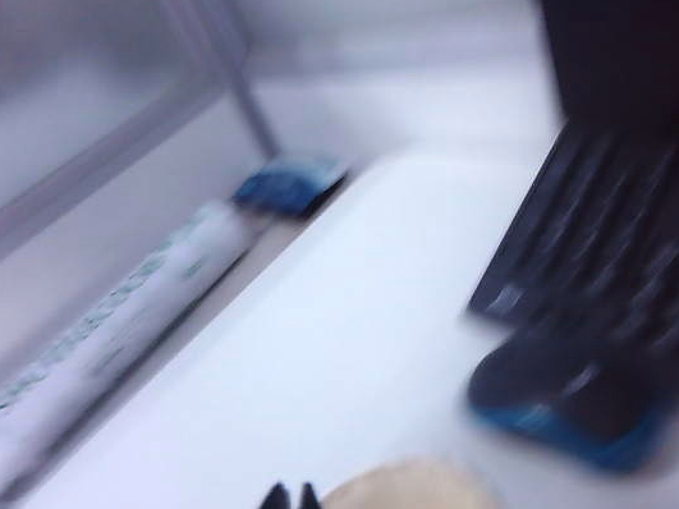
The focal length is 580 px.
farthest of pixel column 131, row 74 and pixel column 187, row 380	Pixel column 131, row 74
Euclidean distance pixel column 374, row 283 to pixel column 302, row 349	3.0 inches
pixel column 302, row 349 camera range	16.5 inches
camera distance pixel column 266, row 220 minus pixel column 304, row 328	10.3 inches
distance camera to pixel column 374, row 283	17.5 inches
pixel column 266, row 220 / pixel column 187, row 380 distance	11.6 inches
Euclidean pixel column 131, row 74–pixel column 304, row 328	15.1 inches
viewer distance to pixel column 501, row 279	14.0 inches
